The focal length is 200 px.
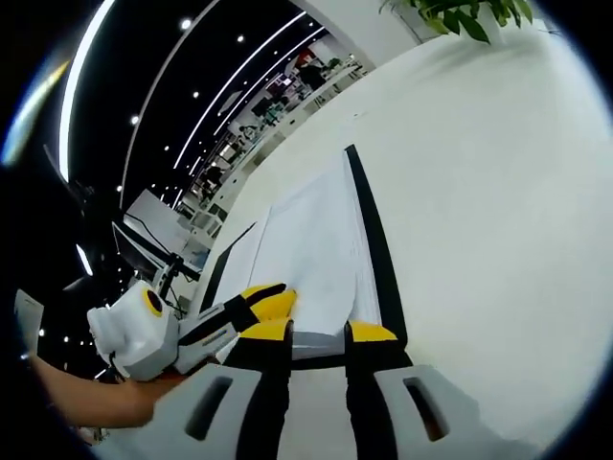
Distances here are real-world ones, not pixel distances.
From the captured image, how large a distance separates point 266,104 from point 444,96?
573.5 centimetres

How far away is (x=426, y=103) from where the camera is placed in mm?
232

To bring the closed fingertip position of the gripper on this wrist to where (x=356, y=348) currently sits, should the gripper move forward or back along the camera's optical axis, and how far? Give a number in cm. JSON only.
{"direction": "back", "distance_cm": 4.5}

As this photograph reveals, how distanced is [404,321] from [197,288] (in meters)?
0.674

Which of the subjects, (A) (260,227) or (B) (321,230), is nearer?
(B) (321,230)

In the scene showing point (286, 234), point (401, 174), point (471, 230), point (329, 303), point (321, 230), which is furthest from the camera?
point (286, 234)

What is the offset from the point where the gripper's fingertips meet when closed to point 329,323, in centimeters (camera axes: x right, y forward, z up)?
(0.7, 1.4, -0.3)

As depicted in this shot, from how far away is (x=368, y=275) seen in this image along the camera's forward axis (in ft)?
0.482

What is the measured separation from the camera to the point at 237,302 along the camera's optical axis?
0.190 meters

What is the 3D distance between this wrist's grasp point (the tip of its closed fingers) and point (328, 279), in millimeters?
54

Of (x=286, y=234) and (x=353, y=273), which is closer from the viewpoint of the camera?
(x=353, y=273)

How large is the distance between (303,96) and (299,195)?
4641mm

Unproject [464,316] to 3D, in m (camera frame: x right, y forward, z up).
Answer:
(0.085, 0.085, -0.046)

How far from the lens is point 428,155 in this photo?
175 millimetres

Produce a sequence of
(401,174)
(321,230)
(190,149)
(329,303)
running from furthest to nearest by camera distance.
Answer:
(190,149) → (321,230) → (401,174) → (329,303)

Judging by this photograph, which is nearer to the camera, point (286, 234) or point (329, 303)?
point (329, 303)

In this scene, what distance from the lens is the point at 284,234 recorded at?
28.8 cm

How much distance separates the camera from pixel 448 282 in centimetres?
10.4

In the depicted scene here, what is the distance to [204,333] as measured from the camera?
6.24 inches

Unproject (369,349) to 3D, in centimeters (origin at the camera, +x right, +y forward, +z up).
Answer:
(2.5, 8.0, -5.2)

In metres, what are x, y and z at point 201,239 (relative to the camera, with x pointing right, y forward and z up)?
(-2.046, 3.282, -0.067)

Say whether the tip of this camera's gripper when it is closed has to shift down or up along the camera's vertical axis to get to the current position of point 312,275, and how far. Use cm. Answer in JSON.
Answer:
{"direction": "up", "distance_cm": 2.4}

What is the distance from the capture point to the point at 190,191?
5.277m

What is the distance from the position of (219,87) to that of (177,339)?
5.718 meters

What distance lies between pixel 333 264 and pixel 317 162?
0.914ft

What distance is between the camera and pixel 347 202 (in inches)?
8.84

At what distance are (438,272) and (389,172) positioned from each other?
0.136 metres
